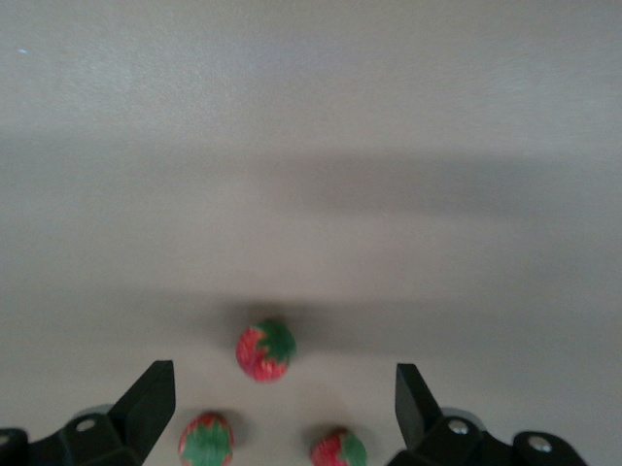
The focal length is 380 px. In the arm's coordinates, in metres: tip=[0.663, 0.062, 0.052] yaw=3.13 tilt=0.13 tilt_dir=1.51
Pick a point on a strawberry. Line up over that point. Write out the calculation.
Strawberry: at (266, 345)
Spot straight below the gripper: (294, 317)
Error right in the picture: about -0.014 m
Error up in the picture: about -0.006 m
Picture right, in the arm's axes = (cos(yaw), sin(yaw)) = (cos(3.13), sin(3.13)) = (-1.000, 0.012)
Picture up, in the arm's axes = (-sin(yaw), cos(yaw)) = (-0.012, -1.000)
Move = error right * picture right + error up * picture up = -0.014 * (-1.000, 0.012) + (-0.006) * (-0.012, -1.000) = (0.014, 0.006) m
Target = tip + move = (0.663, 0.062) + (0.014, 0.006) = (0.677, 0.068) m
Distance to move = sqrt(0.014^2 + 0.006^2) = 0.015 m
Lined up before the move (within 0.02 m)? 0.015 < 0.02, so yes
